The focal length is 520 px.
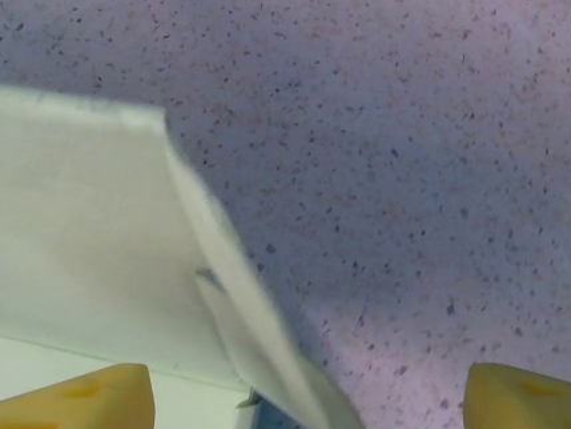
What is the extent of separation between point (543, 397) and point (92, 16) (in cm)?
26.0

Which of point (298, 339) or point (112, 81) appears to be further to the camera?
point (112, 81)

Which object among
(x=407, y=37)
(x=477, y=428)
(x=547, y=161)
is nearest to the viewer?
(x=477, y=428)

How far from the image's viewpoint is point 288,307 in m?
0.217

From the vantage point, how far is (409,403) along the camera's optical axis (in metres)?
0.204

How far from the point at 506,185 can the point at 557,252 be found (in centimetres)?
3.5

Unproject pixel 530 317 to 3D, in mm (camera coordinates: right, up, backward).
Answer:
(100, -42, -211)

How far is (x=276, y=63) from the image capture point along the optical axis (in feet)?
0.812

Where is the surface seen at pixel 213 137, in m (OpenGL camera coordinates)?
(-0.033, 0.035, -0.238)

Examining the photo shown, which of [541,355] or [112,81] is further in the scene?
[112,81]

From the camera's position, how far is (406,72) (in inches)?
9.58

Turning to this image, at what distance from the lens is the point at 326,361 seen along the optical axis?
21.0 centimetres

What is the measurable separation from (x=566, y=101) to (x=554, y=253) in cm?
7.3

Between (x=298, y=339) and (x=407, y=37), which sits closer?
(x=298, y=339)

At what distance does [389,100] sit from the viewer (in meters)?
0.240

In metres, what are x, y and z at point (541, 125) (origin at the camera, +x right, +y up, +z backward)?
(0.117, 0.041, -0.233)

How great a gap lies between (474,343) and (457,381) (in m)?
0.017

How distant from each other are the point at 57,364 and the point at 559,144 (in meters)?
0.235

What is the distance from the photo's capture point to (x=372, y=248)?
222mm

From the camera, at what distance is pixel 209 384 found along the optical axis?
8.18 inches

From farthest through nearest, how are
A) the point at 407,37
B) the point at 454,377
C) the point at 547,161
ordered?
the point at 407,37 > the point at 547,161 > the point at 454,377

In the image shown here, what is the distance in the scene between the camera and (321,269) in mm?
220

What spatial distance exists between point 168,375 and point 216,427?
1.08 inches
